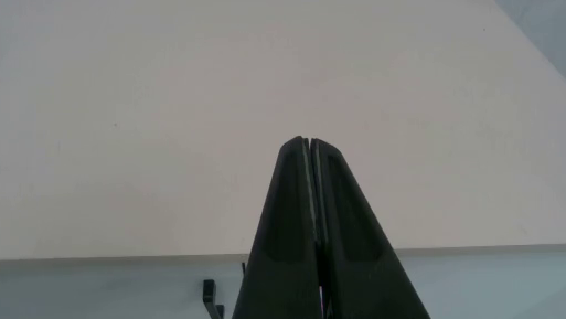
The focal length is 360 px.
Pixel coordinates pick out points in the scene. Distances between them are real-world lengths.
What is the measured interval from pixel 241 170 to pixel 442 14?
16.56 inches

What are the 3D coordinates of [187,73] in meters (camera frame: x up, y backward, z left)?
(0.111, -0.462, 0.124)

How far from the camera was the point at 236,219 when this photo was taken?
334 millimetres

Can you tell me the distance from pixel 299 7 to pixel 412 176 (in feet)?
1.126

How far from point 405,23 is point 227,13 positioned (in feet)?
0.886

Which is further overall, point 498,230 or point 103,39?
point 103,39

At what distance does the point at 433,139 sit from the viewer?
0.395 m

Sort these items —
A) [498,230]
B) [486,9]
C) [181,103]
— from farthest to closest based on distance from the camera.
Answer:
[486,9] → [181,103] → [498,230]

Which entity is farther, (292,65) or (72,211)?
(292,65)

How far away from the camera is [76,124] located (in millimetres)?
406

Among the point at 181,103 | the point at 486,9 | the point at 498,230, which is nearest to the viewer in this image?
the point at 498,230

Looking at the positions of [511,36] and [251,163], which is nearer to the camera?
[251,163]

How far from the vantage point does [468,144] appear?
1.286 feet

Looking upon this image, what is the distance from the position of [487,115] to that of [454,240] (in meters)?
0.180

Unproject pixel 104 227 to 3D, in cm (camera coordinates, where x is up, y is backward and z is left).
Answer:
(-6.3, -32.8, 16.5)

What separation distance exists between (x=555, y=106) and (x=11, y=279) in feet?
2.044

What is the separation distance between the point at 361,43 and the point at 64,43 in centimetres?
42.1

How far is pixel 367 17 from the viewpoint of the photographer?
0.549 meters

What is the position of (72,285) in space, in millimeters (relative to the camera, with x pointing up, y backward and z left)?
(-125, -352, 209)

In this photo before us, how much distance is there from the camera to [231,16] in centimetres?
54.9

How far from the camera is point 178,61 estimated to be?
0.478 meters

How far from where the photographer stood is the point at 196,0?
577mm

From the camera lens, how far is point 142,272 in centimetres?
33.4
